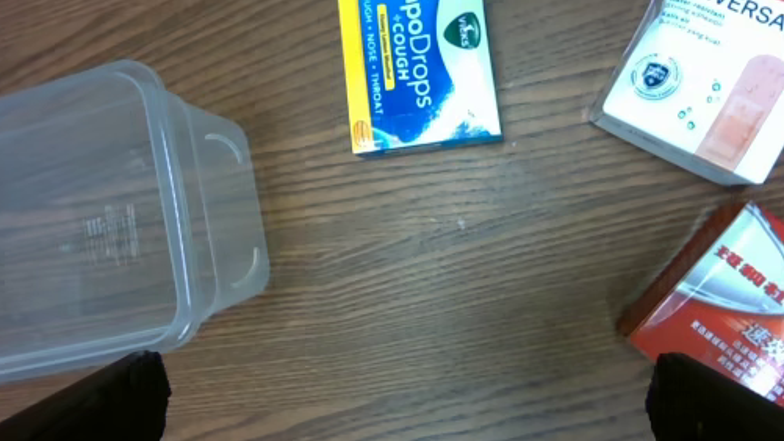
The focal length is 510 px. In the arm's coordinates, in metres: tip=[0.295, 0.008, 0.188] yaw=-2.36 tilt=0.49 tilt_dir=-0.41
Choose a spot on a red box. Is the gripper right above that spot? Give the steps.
Red box: pixel (751, 305)
Where the gripper would land: (470, 265)
Gap right in the image ~ 0.130 m
Gap up in the image ~ -0.012 m
Image right, in the arm's axes = (cos(yaw), sin(yaw)) = (cos(-2.36), sin(-2.36)) = (-0.710, -0.704)
Image up, in the arm's axes = (-sin(yaw), cos(yaw)) = (0.704, -0.710)
Move = gap right * image right + gap up * image up = 0.130 * (-0.710, -0.704) + (-0.012) * (0.704, -0.710) = (-0.101, -0.083) m
Goal = tip + move = (0.295, 0.008) + (-0.101, -0.083) = (0.194, -0.075) m
Distance to move = sqrt((-0.101)**2 + (-0.083)**2) = 0.131 m
Lined up (within 0.02 m)? 0.131 >= 0.02, so no
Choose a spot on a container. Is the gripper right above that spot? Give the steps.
Container: pixel (86, 243)
Where the gripper would land: (470, 265)
Gap right in the image ~ -0.260 m
Gap up in the image ~ 0.005 m
Image right, in the arm's axes = (cos(yaw), sin(yaw)) = (cos(-2.36), sin(-2.36)) = (-0.710, -0.704)
Image up, in the arm's axes = (-sin(yaw), cos(yaw)) = (0.704, -0.710)
Move = gap right * image right + gap up * image up = -0.260 * (-0.710, -0.704) + 0.005 * (0.704, -0.710) = (0.188, 0.179) m
Goal = tip + move = (0.295, 0.008) + (0.188, 0.179) = (0.483, 0.187) m
Distance to move = sqrt(0.188**2 + 0.179**2) = 0.260 m
Lined up (within 0.02 m)? 0.260 >= 0.02, so no
